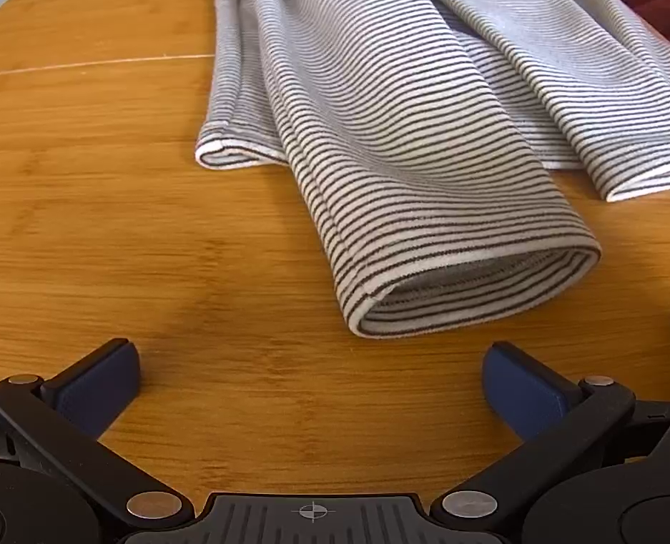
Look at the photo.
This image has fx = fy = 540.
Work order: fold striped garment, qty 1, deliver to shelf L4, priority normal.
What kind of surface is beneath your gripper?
A smooth, light-brown wooden surface
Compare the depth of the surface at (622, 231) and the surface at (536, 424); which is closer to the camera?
the surface at (536, 424)
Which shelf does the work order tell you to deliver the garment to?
The work order says to deliver it to shelf L4.
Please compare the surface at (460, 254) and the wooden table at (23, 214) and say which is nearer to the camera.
the surface at (460, 254)
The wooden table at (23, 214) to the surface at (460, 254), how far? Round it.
~7 in
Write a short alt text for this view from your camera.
Open gripper near a striped garment on wood
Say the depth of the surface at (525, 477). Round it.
~3 in
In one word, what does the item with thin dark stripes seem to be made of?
Fabric
